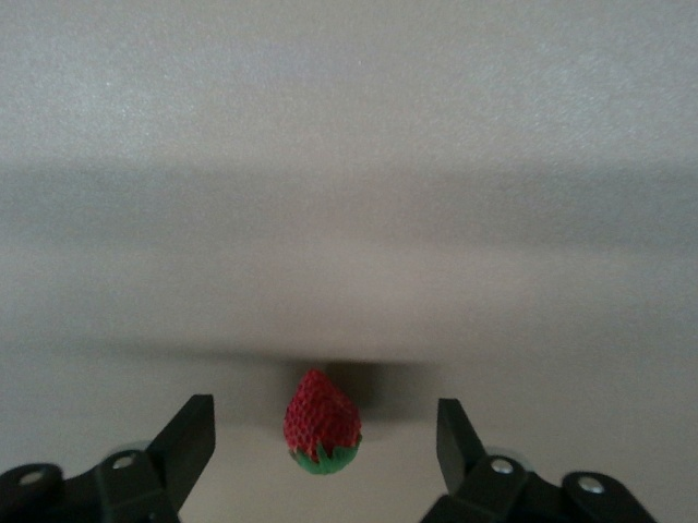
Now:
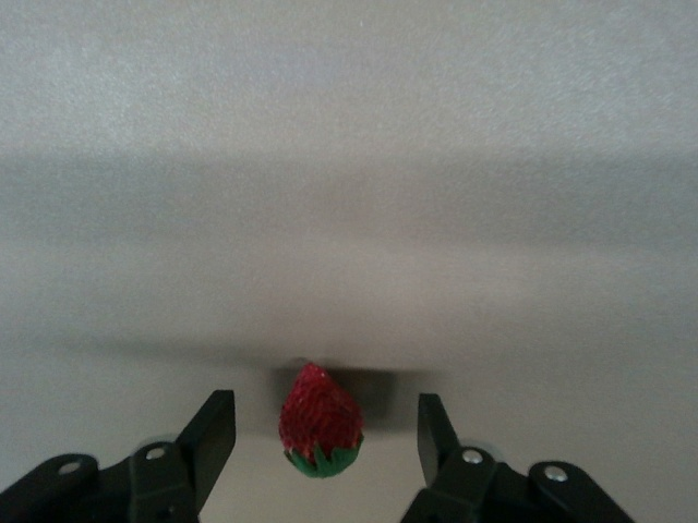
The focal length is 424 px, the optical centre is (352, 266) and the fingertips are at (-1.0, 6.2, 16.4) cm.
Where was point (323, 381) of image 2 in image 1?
[324, 386]
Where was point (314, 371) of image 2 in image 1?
[316, 375]
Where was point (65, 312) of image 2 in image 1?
[64, 314]
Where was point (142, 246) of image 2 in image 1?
[143, 252]
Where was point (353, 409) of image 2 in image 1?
[352, 411]
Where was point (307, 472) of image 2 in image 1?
[310, 469]
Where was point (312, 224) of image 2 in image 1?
[313, 229]
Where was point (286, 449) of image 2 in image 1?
[290, 448]
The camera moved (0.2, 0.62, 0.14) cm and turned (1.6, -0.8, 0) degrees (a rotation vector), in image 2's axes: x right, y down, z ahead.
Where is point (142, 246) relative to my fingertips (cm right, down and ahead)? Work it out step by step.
Same point in image 1: (143, 252)
Lens distortion: small
With the camera's turn undone = (143, 252) rotated by (-1.6, 0.8, 0) degrees = (150, 264)
Shift in y = 264 - 246 = 18 px
Pixels from centre = 264 - 266 = -2 px
Depth = (focal length × move down - pixels from centre × move ahead) / shift = (424 × 0.62 - (-2) × 0.14) / 18 = (262.88 - (-0.28)) / 18 = 263.16 / 18 = 14.6 cm
Right of the camera = (x - centre x) × depth / focal length = (142 - 352) × 14.6 / 424 = -7.2 cm
Down from the camera = (y - centre y) × depth / focal length = (246 - 266) × 14.6 / 424 = -0.7 cm
From the fingertips = (right, down, depth) - fingertips = (-7.2, -0.7, 14.6) - (-1.0, 6.2, 16.4) = (-6.2, -6.9, -1.8) cm
Between the fingers? no
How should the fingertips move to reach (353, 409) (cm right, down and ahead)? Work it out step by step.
Same point in image 1: (352, 411)
Lens distortion: small
With the camera's turn undone = (352, 411) rotated by (-1.6, 0.8, 0) degrees = (358, 424)
Shift in y = 424 - 409 = 15 px
Pixels from centre = 424 - 266 = 158 px
Depth = (focal length × move down - pixels from centre × move ahead) / shift = (424 × 0.62 - 158 × 0.14) / 15 = (262.88 - 22.12) / 15 = 240.76 / 15 = 16.1 cm
Right of the camera = (x - centre x) × depth / focal length = (353 - 352) × 16.1 / 424 = 0.0 cm
Down from the camera = (y - centre y) × depth / focal length = (409 - 266) × 16.1 / 424 = 5.4 cm
From the fingertips = (right, down, depth) - fingertips = (0.0, 5.4, 16.1) - (-1.0, 6.2, 16.4) = (1.0, -0.8, -0.3) cm
Between the fingers? yes
